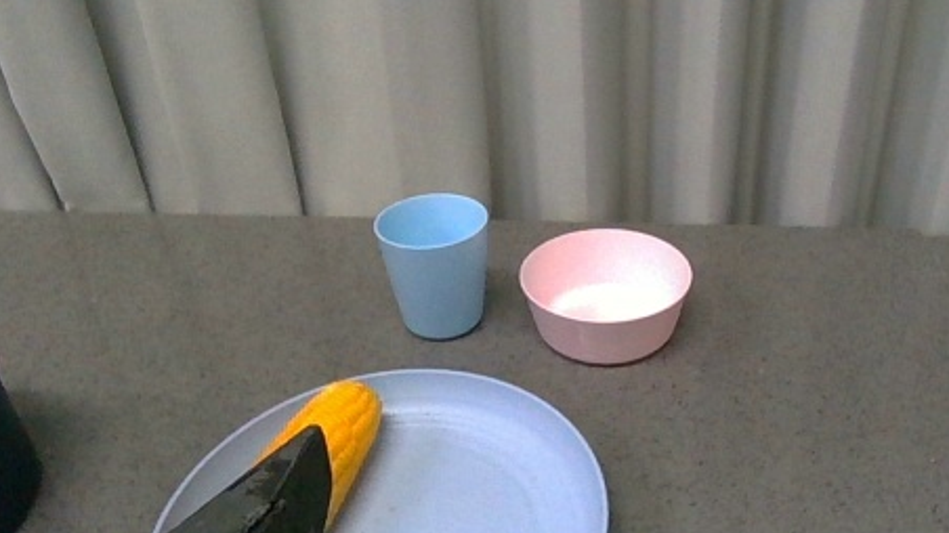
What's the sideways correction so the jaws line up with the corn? 14.5 cm to the left
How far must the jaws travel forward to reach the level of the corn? 28.8 cm
